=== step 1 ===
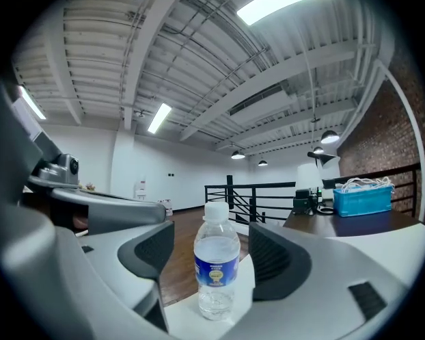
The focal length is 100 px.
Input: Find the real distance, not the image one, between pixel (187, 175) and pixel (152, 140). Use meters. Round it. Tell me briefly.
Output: That's roughly 1.6 m.
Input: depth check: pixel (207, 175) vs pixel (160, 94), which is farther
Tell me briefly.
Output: Pixel (207, 175) is more distant.
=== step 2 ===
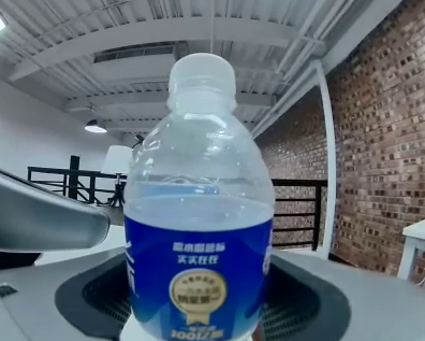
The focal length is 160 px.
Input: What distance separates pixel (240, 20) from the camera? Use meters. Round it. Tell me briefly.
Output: Estimated at 1.5 m.
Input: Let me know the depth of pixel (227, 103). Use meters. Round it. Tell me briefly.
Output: Depth: 0.1 m.
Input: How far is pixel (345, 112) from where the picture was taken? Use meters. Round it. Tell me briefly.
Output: Around 1.4 m.
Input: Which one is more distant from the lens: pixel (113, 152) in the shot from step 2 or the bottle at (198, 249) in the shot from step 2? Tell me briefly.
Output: Pixel (113, 152) in the shot from step 2 is farther.
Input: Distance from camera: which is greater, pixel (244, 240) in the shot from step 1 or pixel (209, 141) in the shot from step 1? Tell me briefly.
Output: Pixel (209, 141) in the shot from step 1 is more distant.
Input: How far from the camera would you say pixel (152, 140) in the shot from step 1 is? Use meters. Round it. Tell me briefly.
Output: I'd estimate 2.9 m.
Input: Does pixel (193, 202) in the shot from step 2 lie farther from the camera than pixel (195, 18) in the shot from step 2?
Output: No
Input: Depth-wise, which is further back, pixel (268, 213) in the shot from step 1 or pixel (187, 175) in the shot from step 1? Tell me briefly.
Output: I'd go with pixel (268, 213) in the shot from step 1.
